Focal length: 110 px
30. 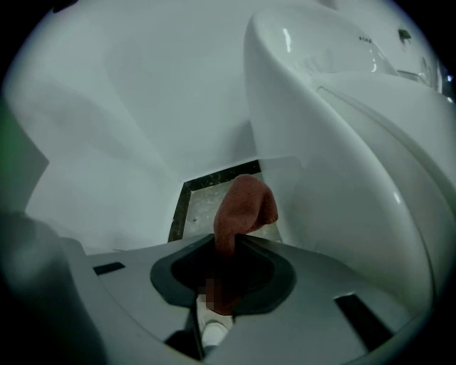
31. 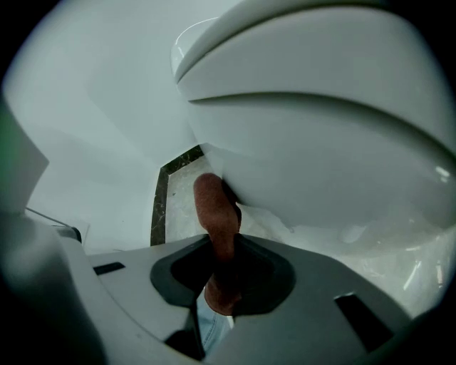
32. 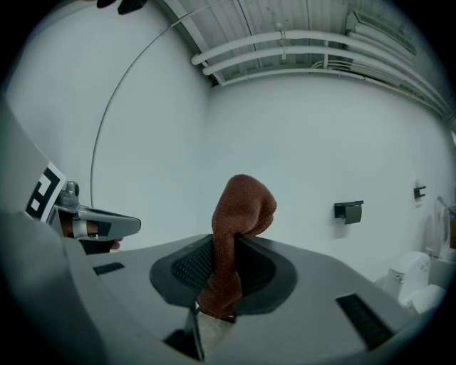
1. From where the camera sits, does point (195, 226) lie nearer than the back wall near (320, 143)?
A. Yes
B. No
B
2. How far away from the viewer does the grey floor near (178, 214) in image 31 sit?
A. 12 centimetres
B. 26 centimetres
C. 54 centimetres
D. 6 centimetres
C
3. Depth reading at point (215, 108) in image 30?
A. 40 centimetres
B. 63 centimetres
A
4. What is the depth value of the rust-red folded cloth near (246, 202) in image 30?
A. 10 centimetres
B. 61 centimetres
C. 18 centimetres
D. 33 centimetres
A
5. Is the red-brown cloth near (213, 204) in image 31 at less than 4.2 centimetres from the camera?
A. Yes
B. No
B
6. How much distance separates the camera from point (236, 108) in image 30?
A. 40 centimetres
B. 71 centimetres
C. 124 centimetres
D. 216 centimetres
A
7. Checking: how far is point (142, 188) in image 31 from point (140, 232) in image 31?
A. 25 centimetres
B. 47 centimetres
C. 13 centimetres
A
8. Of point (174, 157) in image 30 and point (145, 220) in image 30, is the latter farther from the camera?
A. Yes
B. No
B
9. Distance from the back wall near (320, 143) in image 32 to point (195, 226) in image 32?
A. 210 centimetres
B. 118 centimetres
B
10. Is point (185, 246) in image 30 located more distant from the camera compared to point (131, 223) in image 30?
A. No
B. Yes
A
